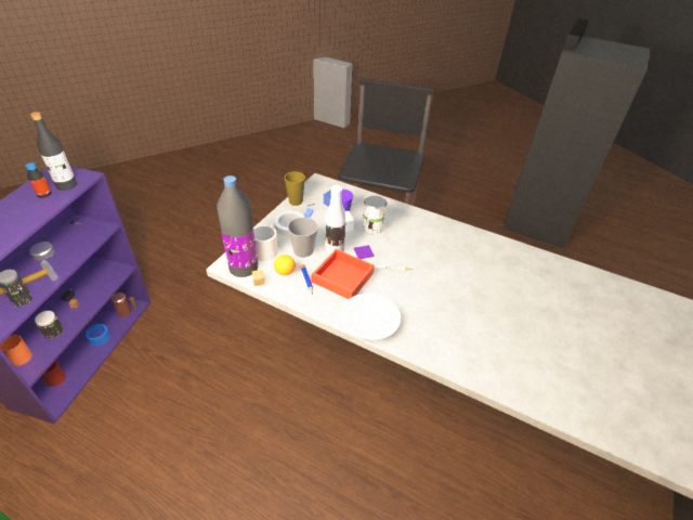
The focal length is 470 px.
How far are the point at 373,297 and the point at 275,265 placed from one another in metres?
0.296

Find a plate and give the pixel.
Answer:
[370, 316]

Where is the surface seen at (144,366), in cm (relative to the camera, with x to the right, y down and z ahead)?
(-94.3, 49.8, 218.4)

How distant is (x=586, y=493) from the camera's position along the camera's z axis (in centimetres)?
183.5

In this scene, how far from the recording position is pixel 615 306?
134.2 centimetres

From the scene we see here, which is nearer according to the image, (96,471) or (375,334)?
(375,334)

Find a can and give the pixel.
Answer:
[374,215]

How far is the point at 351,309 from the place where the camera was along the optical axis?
4.204 feet

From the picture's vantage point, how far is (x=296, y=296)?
4.346ft

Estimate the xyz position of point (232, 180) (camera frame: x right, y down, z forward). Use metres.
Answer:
(-0.290, -0.202, 1.187)

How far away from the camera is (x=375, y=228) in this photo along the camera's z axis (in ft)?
4.961

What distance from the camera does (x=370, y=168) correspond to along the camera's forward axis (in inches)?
104.82

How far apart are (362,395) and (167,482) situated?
85.8 centimetres

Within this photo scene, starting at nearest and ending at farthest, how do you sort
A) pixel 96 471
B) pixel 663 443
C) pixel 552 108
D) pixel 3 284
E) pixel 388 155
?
pixel 663 443 < pixel 3 284 < pixel 96 471 < pixel 552 108 < pixel 388 155

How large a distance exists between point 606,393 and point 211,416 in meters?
1.539

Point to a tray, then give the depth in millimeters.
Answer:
(342, 274), 1391 millimeters

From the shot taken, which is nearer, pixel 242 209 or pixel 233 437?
pixel 242 209

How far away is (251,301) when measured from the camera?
2.503 m

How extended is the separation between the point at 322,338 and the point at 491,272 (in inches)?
44.54

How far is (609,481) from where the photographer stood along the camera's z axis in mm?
1873

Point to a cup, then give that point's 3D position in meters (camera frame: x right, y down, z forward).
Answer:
[295,187], at (-0.173, -0.243, 1.576)
